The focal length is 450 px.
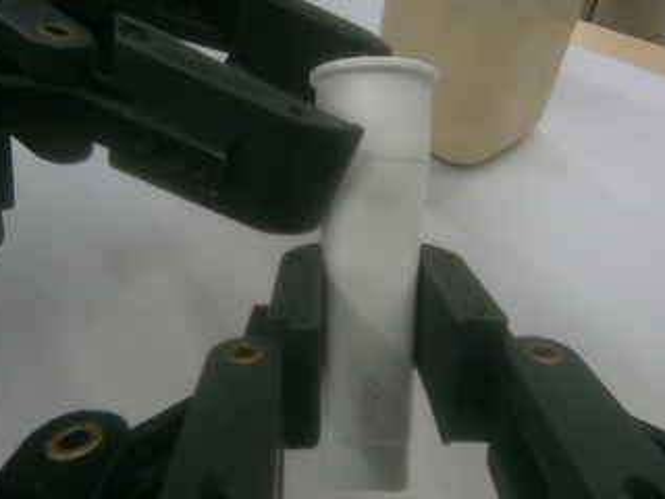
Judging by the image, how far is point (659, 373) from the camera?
0.18m

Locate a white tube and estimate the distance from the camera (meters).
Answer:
[375,302], 0.083 meters

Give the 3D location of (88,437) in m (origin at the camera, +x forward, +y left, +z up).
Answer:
(0.057, 0.031, -0.024)

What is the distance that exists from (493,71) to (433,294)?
0.586 ft

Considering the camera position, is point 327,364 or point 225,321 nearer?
point 327,364

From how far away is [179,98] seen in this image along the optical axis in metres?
0.07

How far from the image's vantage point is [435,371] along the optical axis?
0.261 feet

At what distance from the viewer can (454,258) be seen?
90 millimetres

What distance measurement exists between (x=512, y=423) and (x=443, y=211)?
0.630ft

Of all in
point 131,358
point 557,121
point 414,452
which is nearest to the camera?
point 414,452

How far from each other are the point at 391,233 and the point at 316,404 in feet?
0.10

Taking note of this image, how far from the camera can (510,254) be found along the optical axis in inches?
8.86

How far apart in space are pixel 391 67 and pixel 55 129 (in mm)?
56

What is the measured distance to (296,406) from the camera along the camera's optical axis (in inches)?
2.81

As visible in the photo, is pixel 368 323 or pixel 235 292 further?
pixel 235 292

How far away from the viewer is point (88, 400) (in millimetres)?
183

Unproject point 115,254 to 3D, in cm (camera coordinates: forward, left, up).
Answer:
(23.7, 11.5, -0.3)

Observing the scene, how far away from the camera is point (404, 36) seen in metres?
0.24
